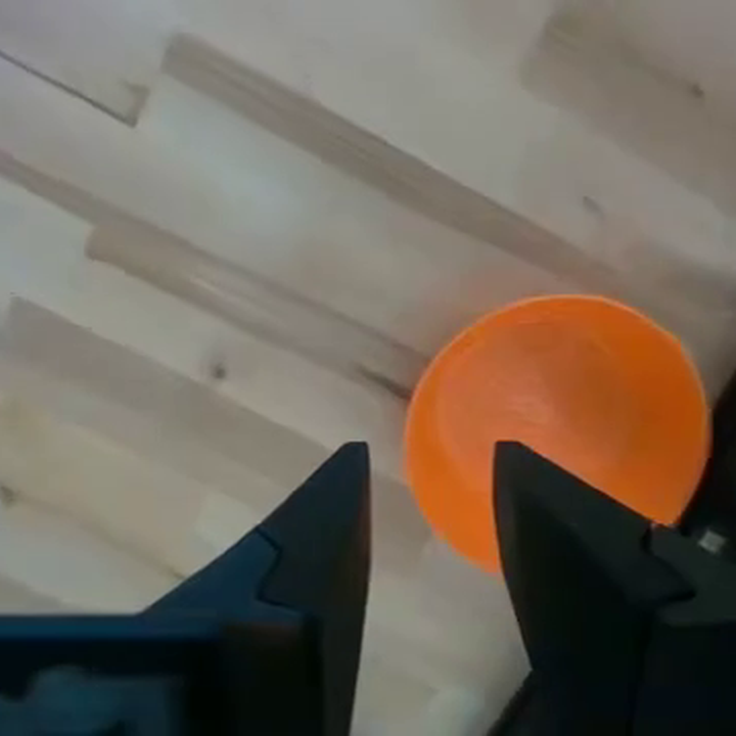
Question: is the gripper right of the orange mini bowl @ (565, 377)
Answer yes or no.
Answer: no

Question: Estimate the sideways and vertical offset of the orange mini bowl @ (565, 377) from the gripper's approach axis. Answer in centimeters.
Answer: right 6.9 centimeters / down 5.2 centimeters

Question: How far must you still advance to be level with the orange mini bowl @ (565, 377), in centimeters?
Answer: 17.5 centimeters

